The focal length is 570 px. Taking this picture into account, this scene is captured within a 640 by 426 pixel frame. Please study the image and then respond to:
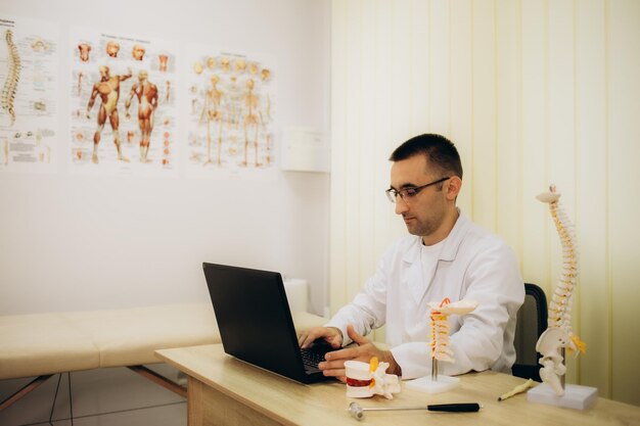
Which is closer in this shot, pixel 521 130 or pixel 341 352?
pixel 341 352

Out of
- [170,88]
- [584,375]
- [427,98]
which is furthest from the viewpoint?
[170,88]

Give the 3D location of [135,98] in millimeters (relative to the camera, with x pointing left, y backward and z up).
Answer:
(940, -2893, 583)

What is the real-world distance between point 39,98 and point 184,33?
821 mm

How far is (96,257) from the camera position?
278 cm

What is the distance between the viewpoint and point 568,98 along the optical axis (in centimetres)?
190

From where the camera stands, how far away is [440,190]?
1933 millimetres

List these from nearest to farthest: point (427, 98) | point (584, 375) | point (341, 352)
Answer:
point (341, 352)
point (584, 375)
point (427, 98)

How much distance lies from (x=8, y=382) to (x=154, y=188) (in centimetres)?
110

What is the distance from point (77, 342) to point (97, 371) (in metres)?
0.80

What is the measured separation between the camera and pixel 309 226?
344 centimetres

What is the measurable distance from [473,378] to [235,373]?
0.60 m

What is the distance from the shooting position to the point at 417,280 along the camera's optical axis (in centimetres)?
196

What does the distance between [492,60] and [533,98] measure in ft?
0.87

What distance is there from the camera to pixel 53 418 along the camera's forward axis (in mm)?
2582

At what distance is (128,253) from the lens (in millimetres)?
2863

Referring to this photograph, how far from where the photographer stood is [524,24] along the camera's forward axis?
2049 millimetres

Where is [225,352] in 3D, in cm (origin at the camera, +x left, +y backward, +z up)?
(28, -165, -41)

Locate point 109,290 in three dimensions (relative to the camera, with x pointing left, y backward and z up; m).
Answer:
(1.04, -2.81, -0.39)

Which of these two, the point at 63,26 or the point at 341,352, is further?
the point at 63,26

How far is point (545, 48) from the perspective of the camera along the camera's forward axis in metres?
1.98

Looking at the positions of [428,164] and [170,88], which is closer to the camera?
[428,164]

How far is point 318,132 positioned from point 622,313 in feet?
6.61
